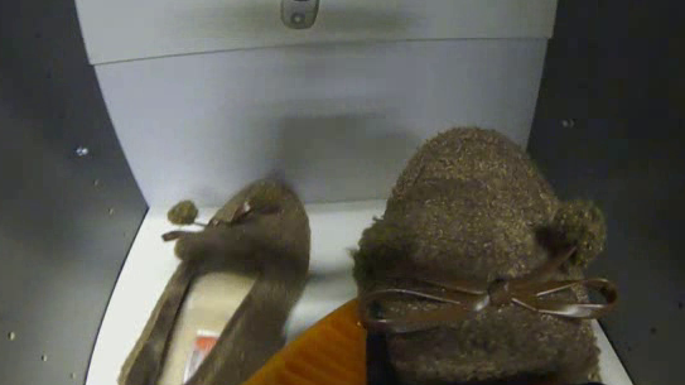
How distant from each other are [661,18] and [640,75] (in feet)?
0.12

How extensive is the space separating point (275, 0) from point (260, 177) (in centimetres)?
16.0

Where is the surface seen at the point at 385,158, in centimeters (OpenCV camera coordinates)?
(3.3, -3.0, 31.8)

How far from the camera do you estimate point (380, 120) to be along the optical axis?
0.955 feet

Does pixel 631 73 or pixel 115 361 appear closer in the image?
pixel 631 73

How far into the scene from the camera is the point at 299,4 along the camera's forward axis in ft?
0.74

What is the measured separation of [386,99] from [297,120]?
0.07 m

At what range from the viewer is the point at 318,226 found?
0.32 m

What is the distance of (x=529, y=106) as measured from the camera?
0.29m

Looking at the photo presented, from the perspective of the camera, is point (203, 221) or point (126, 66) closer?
point (126, 66)

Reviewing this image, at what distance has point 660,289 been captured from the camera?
0.525 feet

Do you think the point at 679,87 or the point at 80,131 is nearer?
the point at 679,87

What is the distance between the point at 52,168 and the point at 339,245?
0.21 m

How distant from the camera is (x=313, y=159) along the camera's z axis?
316 millimetres

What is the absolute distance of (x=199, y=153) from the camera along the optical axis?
1.010 ft

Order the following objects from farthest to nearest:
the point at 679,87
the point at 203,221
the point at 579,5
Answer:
the point at 203,221
the point at 579,5
the point at 679,87

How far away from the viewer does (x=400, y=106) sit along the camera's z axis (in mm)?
282

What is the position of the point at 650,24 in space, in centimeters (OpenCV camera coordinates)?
(14.5, -8.6, 14.0)

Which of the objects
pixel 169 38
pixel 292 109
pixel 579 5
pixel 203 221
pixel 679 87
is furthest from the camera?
pixel 203 221

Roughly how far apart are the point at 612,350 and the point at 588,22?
0.766 ft

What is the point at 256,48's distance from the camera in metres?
0.25

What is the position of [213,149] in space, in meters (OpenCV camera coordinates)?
(-0.099, -0.035, 0.306)
